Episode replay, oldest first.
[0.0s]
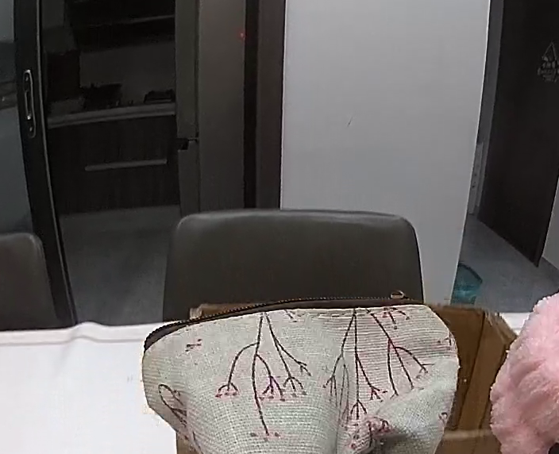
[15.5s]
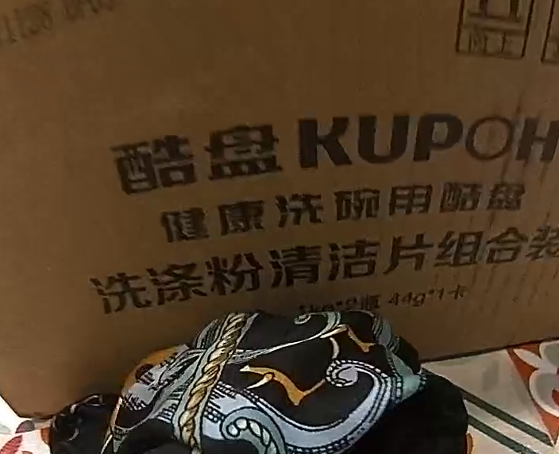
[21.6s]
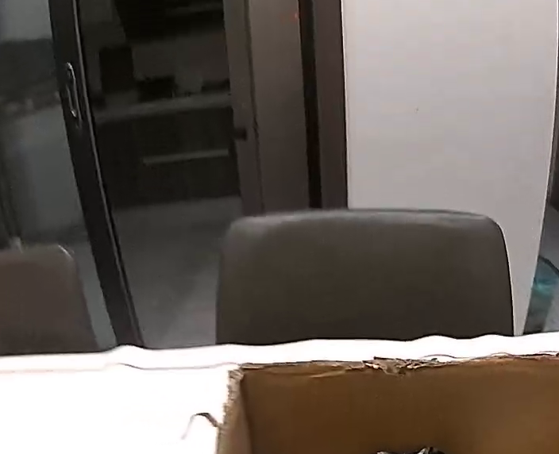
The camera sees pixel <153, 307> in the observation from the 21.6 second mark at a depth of 2.11 metres.
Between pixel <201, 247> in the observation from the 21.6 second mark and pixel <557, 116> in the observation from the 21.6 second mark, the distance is 2.66 metres.
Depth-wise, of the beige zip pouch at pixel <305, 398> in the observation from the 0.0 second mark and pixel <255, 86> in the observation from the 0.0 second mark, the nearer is the beige zip pouch at pixel <305, 398> in the observation from the 0.0 second mark.
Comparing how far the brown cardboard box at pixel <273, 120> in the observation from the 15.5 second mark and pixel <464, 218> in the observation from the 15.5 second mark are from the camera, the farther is pixel <464, 218> in the observation from the 15.5 second mark.
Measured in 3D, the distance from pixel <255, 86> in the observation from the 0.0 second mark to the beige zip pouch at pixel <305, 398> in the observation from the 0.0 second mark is 1.33 metres.
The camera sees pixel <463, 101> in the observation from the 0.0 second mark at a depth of 1.37 metres.
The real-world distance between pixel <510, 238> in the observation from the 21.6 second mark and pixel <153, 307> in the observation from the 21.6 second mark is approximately 1.50 metres.
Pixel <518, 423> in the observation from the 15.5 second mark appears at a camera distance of 0.14 metres.
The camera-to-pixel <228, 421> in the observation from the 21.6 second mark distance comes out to 0.22 metres.
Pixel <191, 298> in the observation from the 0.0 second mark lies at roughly 0.68 metres from the camera.
